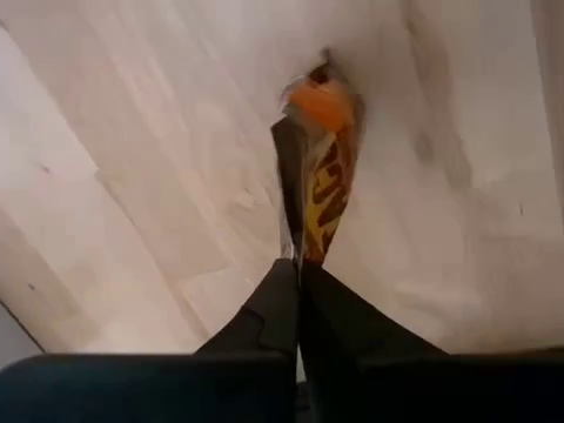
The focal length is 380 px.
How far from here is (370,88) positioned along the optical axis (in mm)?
186

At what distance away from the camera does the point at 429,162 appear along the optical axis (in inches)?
7.87

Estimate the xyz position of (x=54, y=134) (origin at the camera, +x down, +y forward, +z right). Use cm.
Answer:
(-4.7, 22.0, -13.7)

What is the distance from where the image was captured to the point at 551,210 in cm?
20.4

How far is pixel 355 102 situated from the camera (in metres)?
0.190

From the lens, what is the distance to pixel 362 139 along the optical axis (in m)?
0.198

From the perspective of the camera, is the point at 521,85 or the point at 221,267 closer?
the point at 521,85

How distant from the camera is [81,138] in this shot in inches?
8.62

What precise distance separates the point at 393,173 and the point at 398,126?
0.99 inches

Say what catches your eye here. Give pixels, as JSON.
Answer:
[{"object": "orange-brown packet", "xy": [319, 176]}]

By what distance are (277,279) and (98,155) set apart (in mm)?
180

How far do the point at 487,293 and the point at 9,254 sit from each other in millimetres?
330

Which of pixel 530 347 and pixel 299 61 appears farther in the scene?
pixel 530 347

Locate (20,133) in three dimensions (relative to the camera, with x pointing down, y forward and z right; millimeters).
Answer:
(-48, 223, -161)

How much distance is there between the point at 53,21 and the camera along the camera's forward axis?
190 millimetres

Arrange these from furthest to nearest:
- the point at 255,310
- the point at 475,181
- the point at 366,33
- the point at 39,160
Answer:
the point at 39,160 > the point at 475,181 > the point at 366,33 > the point at 255,310

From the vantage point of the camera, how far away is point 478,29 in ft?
0.558

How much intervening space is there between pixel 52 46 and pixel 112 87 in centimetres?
3.7
